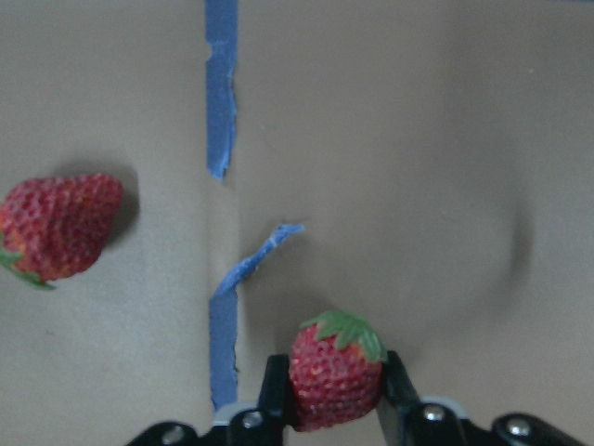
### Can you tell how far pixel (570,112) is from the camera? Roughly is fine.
Roughly 14 centimetres

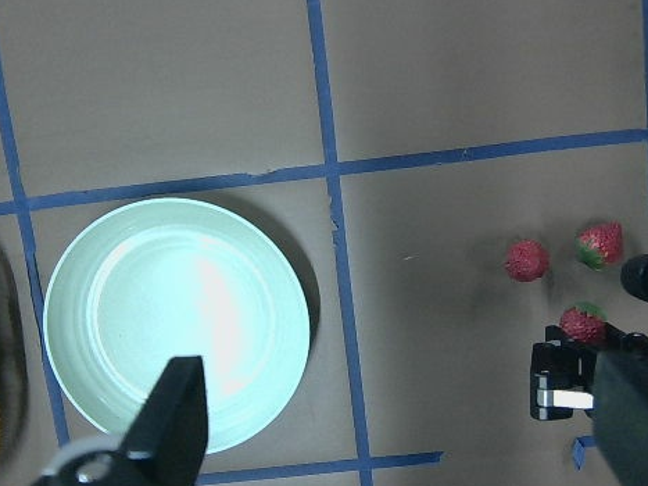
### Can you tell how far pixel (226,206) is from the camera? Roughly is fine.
Roughly 49 centimetres

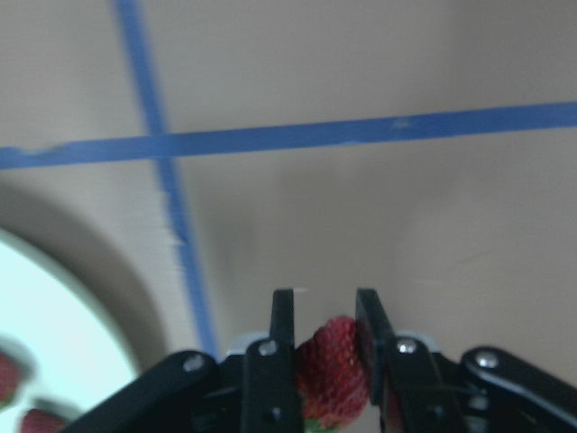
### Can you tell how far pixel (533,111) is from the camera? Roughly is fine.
Roughly 16 centimetres

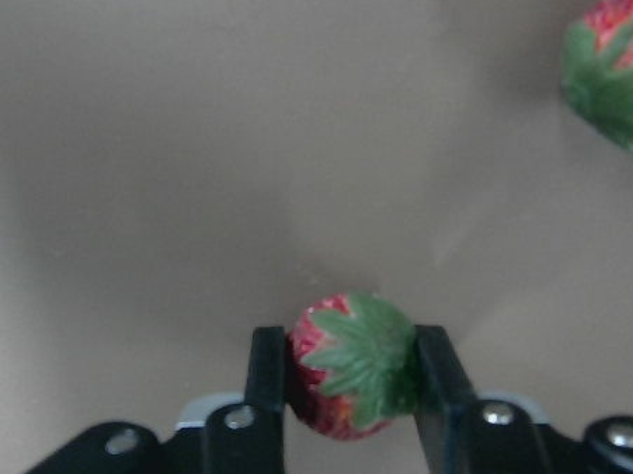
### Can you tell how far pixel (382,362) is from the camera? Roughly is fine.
Roughly 15 centimetres

